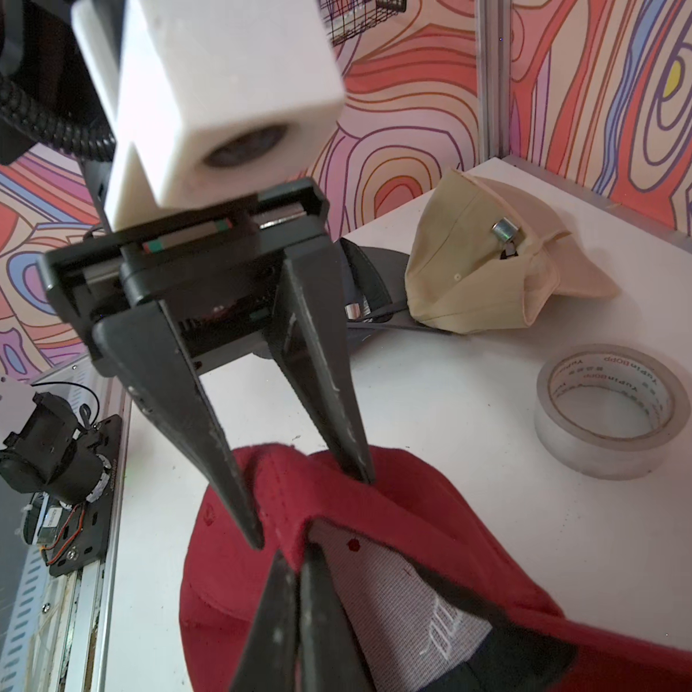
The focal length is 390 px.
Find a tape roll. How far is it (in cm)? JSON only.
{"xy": [615, 368], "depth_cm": 34.6}
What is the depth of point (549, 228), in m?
0.443
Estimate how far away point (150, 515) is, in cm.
45.6
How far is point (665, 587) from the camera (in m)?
0.266
